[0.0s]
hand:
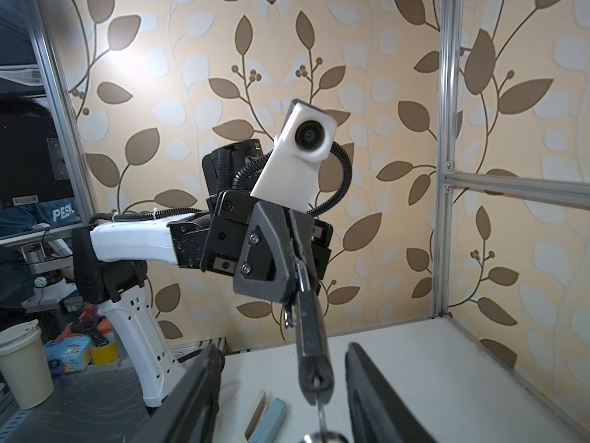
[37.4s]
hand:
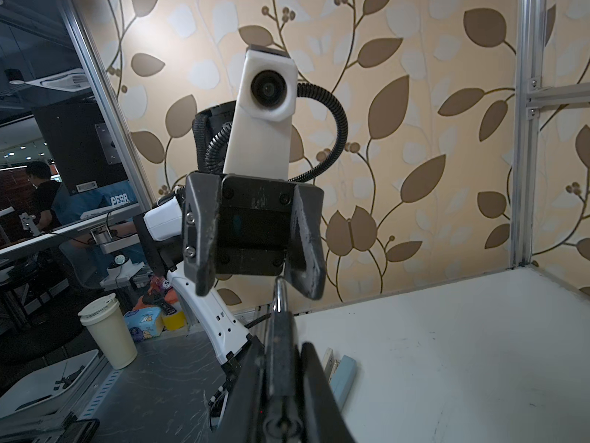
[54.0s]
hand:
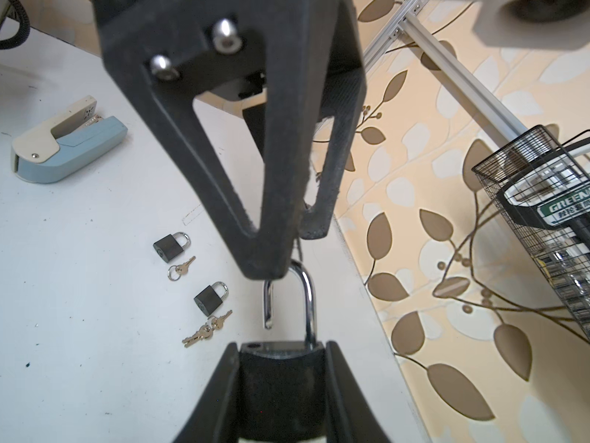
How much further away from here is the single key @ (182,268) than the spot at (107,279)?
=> Approximately 66mm.
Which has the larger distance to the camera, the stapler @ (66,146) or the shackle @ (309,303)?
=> The stapler.
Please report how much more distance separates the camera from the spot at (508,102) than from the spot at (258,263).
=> Approximately 429mm.
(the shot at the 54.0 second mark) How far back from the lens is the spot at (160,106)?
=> Approximately 69mm.
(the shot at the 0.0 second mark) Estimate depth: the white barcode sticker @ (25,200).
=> Approximately 656mm.
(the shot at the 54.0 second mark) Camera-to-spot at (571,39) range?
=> Approximately 454mm.
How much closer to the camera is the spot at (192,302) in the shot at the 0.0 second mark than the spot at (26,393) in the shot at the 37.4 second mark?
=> 207mm.
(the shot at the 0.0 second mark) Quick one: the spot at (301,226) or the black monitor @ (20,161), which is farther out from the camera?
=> The black monitor @ (20,161).
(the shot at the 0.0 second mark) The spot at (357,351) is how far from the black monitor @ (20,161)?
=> Approximately 961mm.
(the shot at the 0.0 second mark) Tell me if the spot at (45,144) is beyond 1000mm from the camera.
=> No.
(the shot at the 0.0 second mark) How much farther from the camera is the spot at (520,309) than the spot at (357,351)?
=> Approximately 525mm.
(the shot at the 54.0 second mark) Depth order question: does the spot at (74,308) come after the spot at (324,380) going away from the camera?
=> Yes.
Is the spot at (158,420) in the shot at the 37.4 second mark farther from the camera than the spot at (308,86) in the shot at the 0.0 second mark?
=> No.
